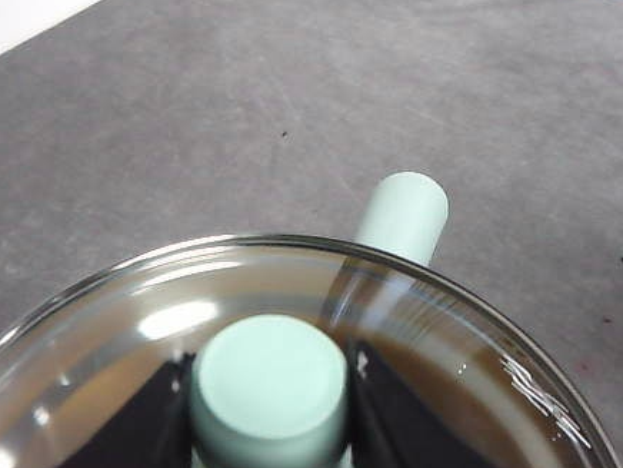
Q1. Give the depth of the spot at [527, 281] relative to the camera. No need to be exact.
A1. approximately 39 cm

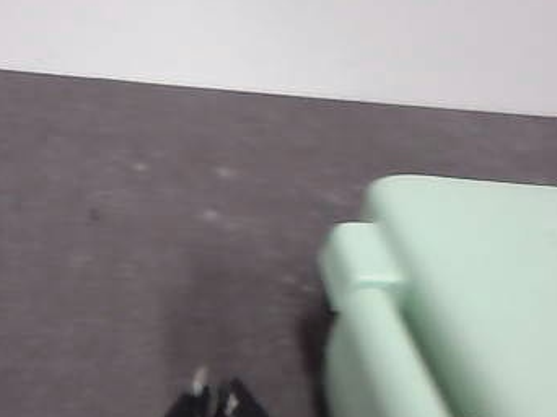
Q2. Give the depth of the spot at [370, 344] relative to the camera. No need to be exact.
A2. approximately 27 cm

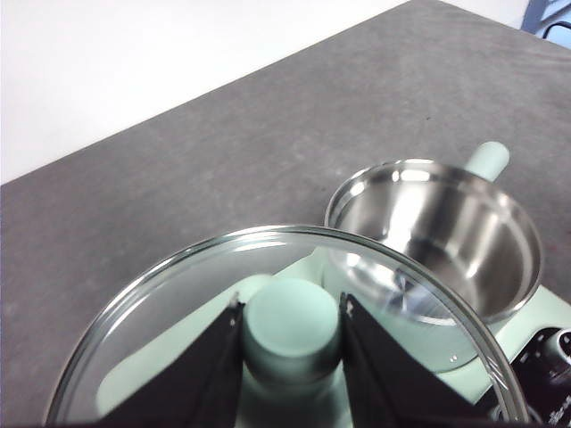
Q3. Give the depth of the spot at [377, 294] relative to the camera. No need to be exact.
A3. approximately 18 cm

